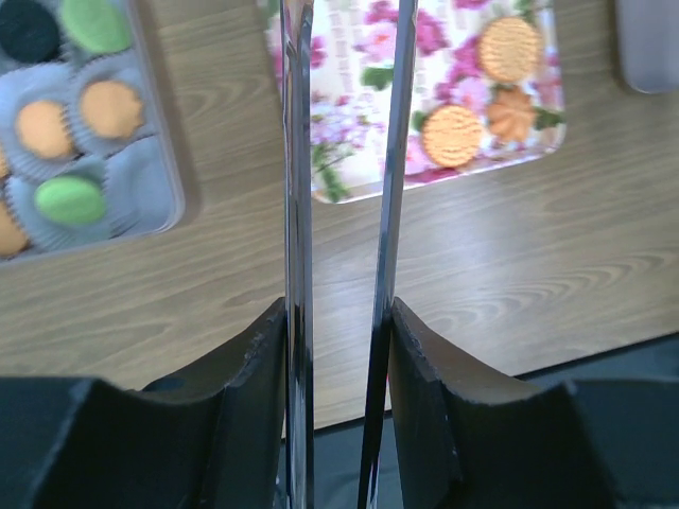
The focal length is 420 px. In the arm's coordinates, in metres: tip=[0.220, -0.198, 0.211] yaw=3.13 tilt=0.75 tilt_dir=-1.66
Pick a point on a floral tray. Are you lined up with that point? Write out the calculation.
Floral tray: at (354, 32)
Going straight down, the gripper lands at: (323, 246)
Offset right in the picture ≈ 0.025 m
Offset up in the picture ≈ 0.166 m
Picture right, in the arm's axes = (cos(yaw), sin(yaw)) = (cos(3.13), sin(3.13)) = (-1.000, 0.012)
Picture up, in the arm's axes = (-sin(yaw), cos(yaw)) = (-0.012, -1.000)
Move = offset right · picture right + offset up · picture up = 0.025 · (-1.000, 0.012) + 0.166 · (-0.012, -1.000) = (-0.027, -0.166) m
Goal = tip + move = (0.220, -0.198) + (-0.027, -0.166) = (0.193, -0.364) m
Length of the move = √((-0.027)² + (-0.166)²) = 0.168 m
Lined up (within 0.02 m)? 0.168 ≥ 0.02, so no
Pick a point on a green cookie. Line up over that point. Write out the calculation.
Green cookie: at (69, 200)
Going straight down, the gripper lands at: (323, 246)
Offset right in the picture ≈ -0.187 m
Offset up in the picture ≈ 0.039 m
Picture right, in the arm's axes = (cos(yaw), sin(yaw)) = (cos(3.13), sin(3.13)) = (-1.000, 0.012)
Picture up, in the arm's axes = (-sin(yaw), cos(yaw)) = (-0.012, -1.000)
Move = offset right · picture right + offset up · picture up = -0.187 · (-1.000, 0.012) + 0.039 · (-0.012, -1.000) = (0.187, -0.041) m
Goal = tip + move = (0.220, -0.198) + (0.187, -0.041) = (0.407, -0.239) m
Length of the move = √(0.187² + (-0.041)²) = 0.191 m
Lined up to begin with (within 0.02 m)? 0.191 ≥ 0.02, so no
